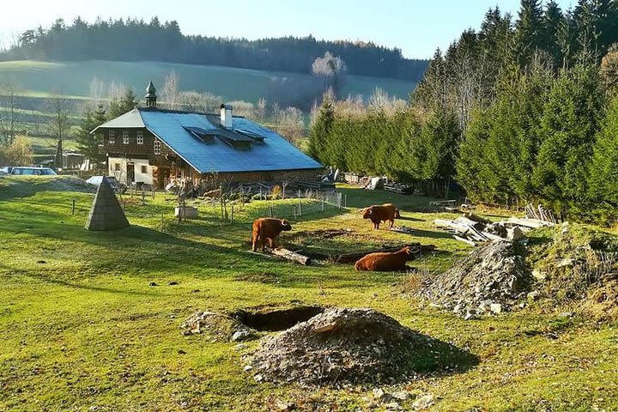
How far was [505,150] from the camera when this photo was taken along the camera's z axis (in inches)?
1234

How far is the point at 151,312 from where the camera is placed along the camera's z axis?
40.3 feet

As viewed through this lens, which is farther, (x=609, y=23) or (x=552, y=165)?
(x=609, y=23)

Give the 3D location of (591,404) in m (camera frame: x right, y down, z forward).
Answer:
(3.38, 2.38, 6.16)

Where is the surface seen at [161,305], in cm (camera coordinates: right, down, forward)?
(-371, 250, 1298)

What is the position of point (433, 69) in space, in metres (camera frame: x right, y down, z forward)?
(16.62, -18.35, 68.94)

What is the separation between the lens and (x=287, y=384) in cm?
811

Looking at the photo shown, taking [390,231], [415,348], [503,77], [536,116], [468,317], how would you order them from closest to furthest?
[415,348] < [468,317] < [390,231] < [536,116] < [503,77]

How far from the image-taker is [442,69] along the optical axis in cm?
6762

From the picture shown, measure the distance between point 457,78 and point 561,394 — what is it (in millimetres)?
52278

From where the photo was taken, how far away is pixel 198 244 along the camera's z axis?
68.7 ft

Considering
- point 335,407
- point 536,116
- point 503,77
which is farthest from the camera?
point 503,77

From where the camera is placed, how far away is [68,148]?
7331cm

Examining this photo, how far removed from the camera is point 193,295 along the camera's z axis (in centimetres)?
1391

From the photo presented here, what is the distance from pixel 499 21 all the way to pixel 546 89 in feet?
130

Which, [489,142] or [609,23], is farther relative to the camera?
[609,23]

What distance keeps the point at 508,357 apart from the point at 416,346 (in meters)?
1.52

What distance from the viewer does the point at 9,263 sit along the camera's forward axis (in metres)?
17.2

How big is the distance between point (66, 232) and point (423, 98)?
174 ft

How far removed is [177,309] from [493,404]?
322 inches

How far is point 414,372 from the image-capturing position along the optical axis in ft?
27.5

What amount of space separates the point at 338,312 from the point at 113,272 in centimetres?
1037

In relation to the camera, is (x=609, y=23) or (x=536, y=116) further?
(x=609, y=23)
